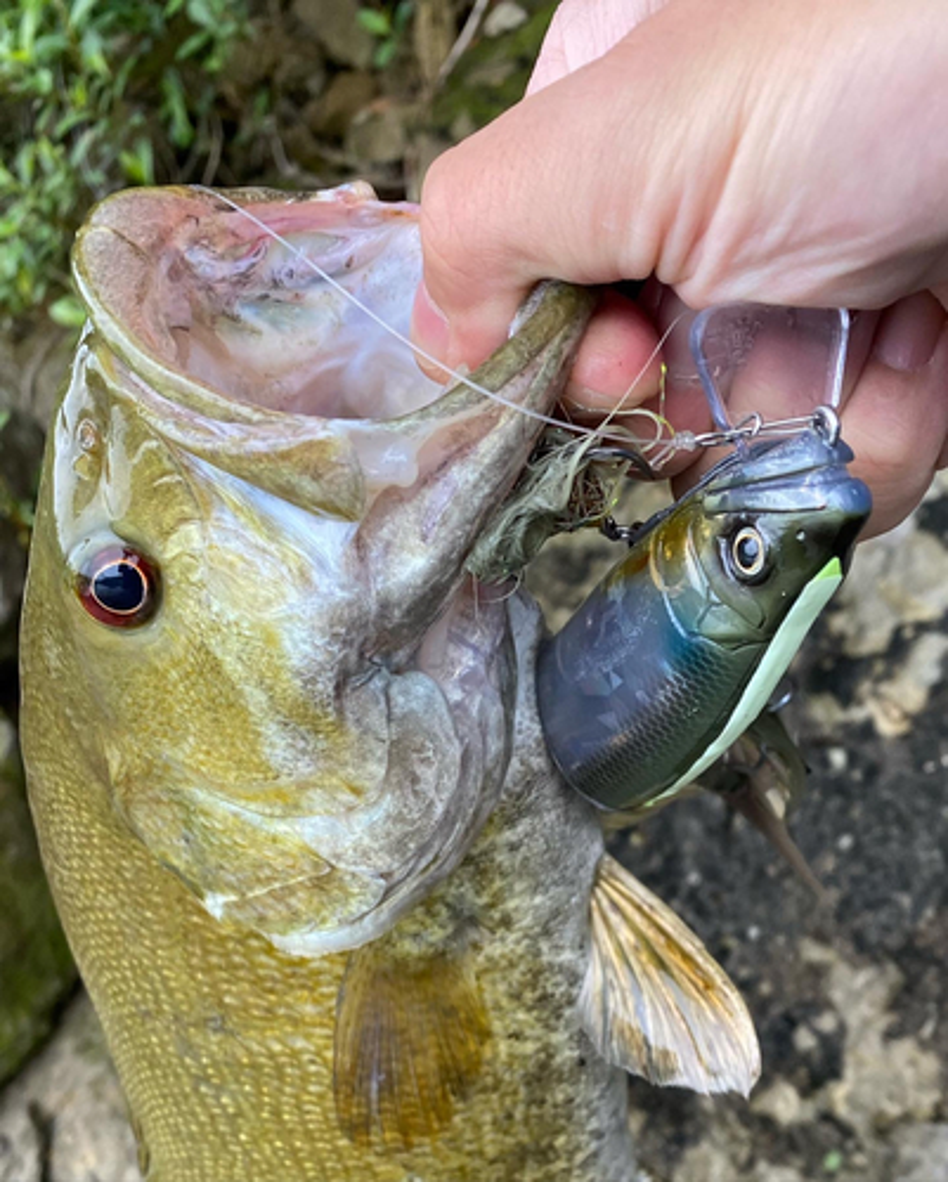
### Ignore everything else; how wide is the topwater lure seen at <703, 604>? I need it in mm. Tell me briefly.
The width of the topwater lure seen at <703, 604> is 29 mm.

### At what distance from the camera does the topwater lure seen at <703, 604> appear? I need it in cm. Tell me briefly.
From the lens, the topwater lure seen at <703, 604> is about 20.3 cm away.

